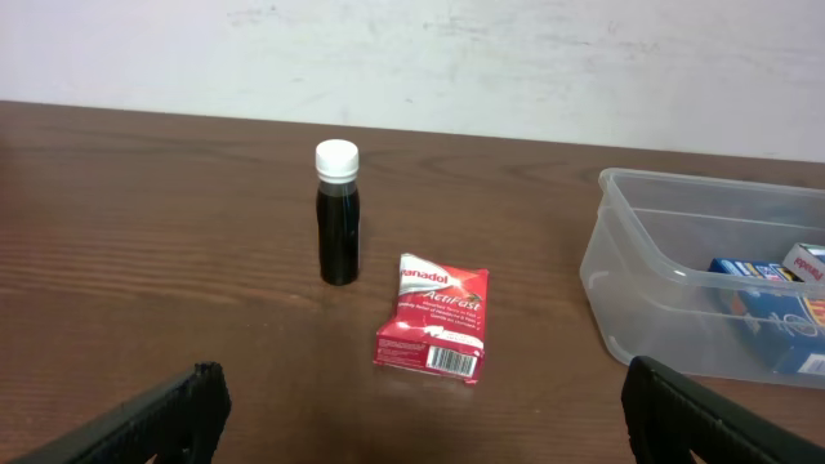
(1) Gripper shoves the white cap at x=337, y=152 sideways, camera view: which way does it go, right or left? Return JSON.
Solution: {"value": "left"}
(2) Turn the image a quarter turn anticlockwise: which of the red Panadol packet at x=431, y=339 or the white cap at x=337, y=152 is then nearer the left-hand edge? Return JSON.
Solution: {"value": "the white cap"}
